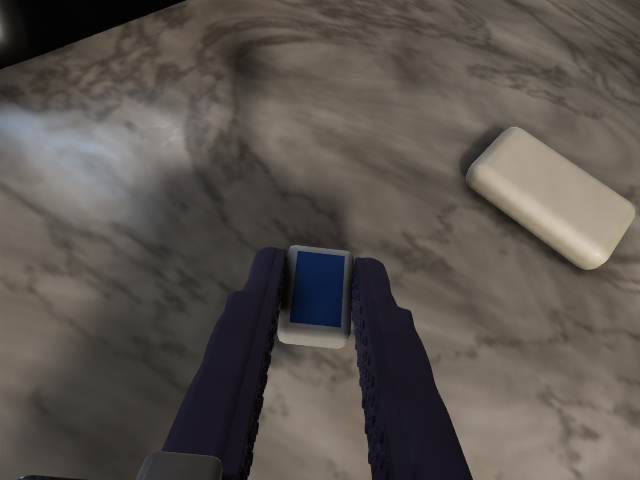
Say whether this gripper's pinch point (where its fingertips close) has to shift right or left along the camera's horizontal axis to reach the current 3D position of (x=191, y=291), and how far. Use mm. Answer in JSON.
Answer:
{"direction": "left", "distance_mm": 61}

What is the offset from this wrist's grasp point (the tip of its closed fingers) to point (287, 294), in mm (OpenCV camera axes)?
(-11, 7, -12)

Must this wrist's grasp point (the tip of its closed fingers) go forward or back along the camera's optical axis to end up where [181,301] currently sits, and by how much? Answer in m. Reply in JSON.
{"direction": "forward", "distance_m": 0.035}

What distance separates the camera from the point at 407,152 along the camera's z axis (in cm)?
25.8

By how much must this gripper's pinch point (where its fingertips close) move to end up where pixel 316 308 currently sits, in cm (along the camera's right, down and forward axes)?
(-0.1, 1.2, -1.5)

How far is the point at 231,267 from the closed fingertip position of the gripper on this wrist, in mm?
63

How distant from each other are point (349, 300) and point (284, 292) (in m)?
0.024

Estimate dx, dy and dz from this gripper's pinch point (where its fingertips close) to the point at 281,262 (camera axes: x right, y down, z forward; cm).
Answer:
(-1.3, -0.5, -1.6)

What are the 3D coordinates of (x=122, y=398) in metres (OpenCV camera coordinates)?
(-0.083, 0.067, 0.181)

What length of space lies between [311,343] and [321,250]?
3.5 centimetres

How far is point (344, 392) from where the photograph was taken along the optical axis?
0.628 ft

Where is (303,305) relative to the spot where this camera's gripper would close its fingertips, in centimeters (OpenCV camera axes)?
(-0.5, 1.1, -1.5)

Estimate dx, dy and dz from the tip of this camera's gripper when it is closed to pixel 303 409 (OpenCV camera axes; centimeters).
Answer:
(-0.7, 6.1, 1.9)

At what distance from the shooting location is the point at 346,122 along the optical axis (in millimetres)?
264

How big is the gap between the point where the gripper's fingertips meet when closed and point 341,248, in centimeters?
5.8

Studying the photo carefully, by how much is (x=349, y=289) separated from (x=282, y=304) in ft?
0.083

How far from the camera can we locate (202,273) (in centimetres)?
21.0

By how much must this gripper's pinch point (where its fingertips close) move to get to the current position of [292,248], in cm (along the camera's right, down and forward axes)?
(-1.0, -0.9, -0.3)

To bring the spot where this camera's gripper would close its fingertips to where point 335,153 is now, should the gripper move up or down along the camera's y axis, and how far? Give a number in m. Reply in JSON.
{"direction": "up", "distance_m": 0.063}

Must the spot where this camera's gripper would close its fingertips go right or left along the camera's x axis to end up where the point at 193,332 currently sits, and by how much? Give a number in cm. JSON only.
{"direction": "left", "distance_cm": 5.7}
